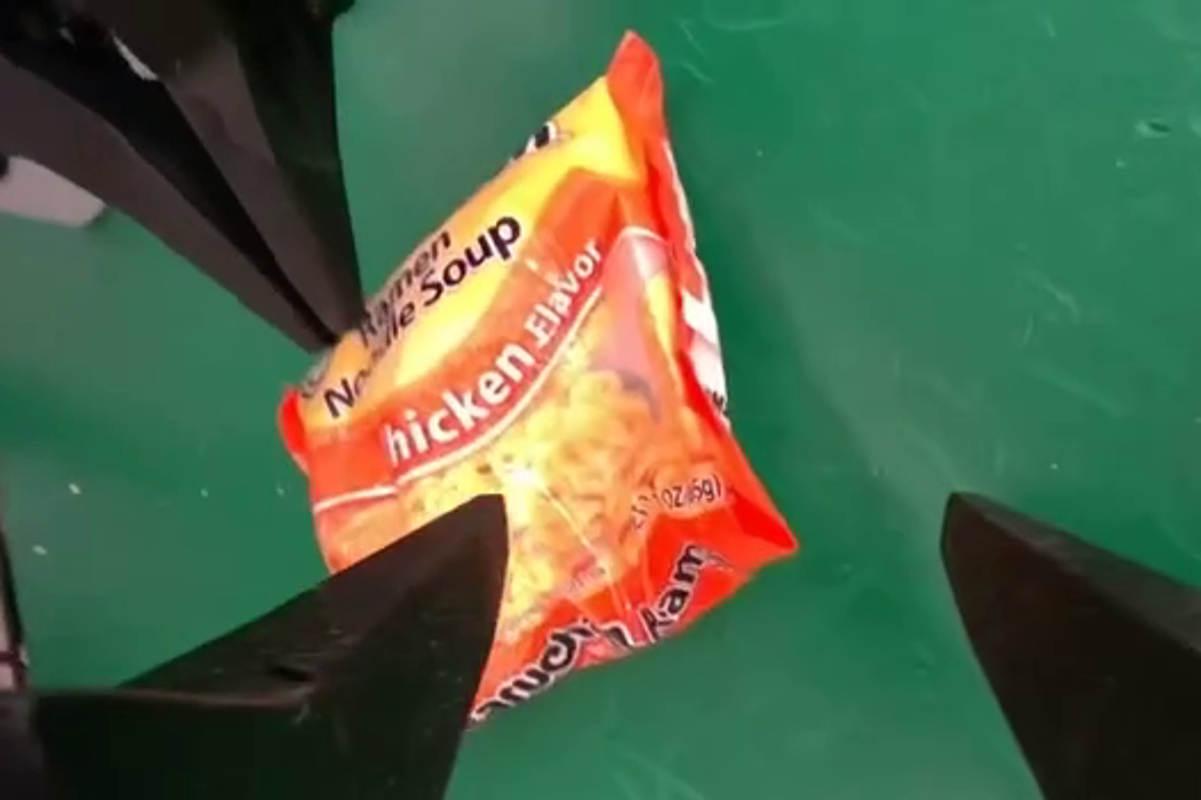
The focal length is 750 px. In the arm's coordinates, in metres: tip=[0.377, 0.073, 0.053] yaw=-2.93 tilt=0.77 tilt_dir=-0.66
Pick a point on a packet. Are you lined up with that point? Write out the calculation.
Packet: pixel (518, 385)
Where the gripper would land if lowered vertically: (854, 545)
Gap right in the picture ≈ -0.055 m
Gap up in the picture ≈ 0.031 m
Picture right, in the arm's axes = (cos(yaw), sin(yaw)) = (cos(-2.93), sin(-2.93)) = (-0.978, -0.210)
Picture up, in the arm's axes = (-sin(yaw), cos(yaw)) = (0.210, -0.978)
Move = gap right × picture right + gap up × picture up = -0.055 × (-0.978, -0.210) + 0.031 × (0.210, -0.978) = (0.060, -0.019) m
Target = tip + move = (0.377, 0.073) + (0.060, -0.019) = (0.437, 0.054) m
Distance to move = √(0.060² + (-0.019)²) = 0.063 m
Lined up (within 0.02 m)? 0.063 ≥ 0.02, so no
